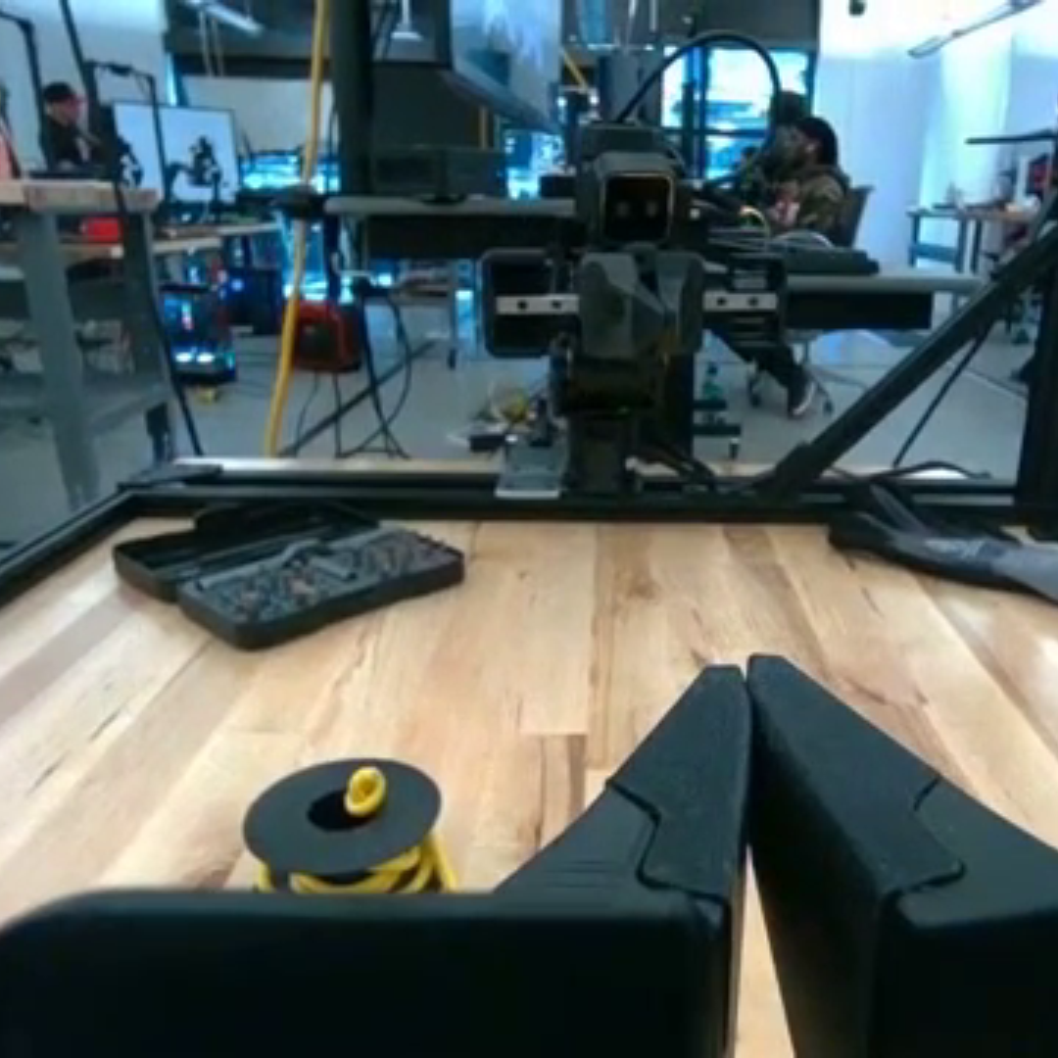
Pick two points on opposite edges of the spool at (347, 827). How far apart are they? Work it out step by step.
Physical size ≈ 6.4 cm
Edge pixels: (245, 831), (432, 824)
Size in the image = √((432 − 245)² + (831 − 824)²) = 187 px
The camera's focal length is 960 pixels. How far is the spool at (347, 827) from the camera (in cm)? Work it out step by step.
Distance = focal length × physical size ÷ size in the image = 960 × 6.4 ÷ 187 = 32.9 cm
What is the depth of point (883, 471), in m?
0.843
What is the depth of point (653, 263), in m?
0.568
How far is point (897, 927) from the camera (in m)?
0.059
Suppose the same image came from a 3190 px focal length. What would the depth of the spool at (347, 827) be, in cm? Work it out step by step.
Distance = focal length × physical size ÷ size in the image = 3190 × 6.4 ÷ 187 = 109.2 cm
